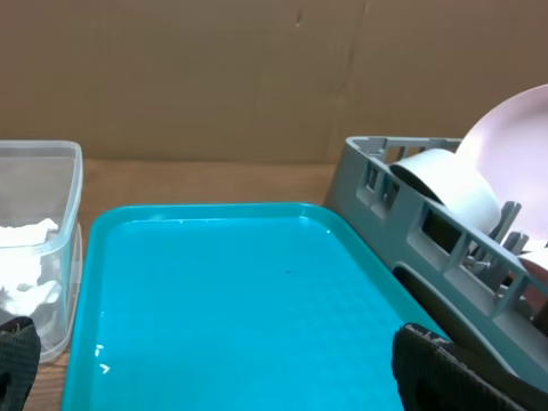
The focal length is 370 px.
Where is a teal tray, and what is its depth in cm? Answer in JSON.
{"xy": [246, 307], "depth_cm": 33.4}
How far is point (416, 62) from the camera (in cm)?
59.3
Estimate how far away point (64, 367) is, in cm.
26.7
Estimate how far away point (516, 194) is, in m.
0.41
